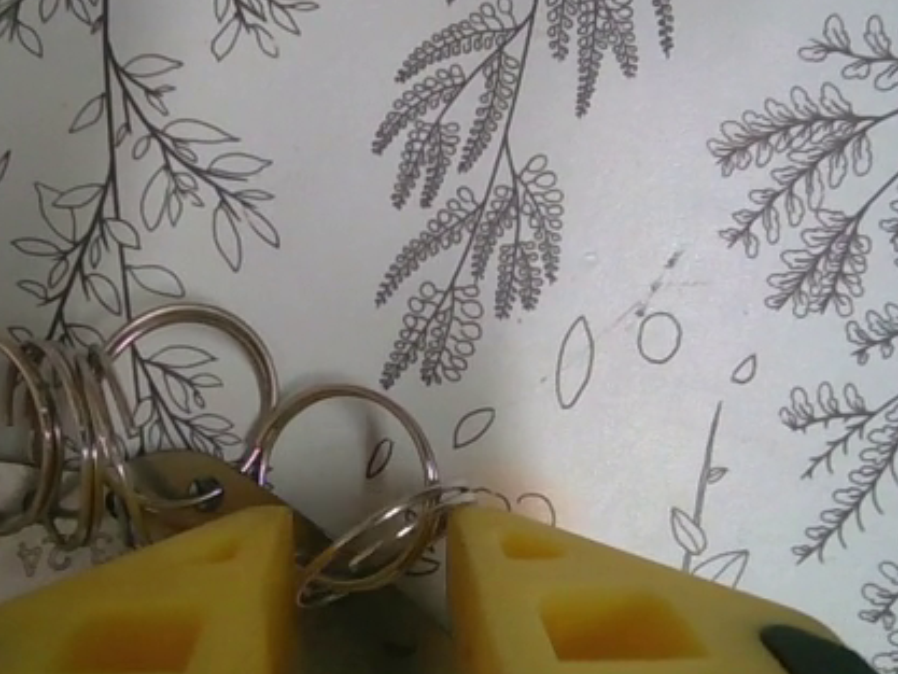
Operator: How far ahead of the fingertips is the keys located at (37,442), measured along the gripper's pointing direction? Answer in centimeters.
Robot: About 1.1 centimeters
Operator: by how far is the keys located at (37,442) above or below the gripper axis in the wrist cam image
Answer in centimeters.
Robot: 0.6 centimeters up
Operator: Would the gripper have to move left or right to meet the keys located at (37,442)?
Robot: Left
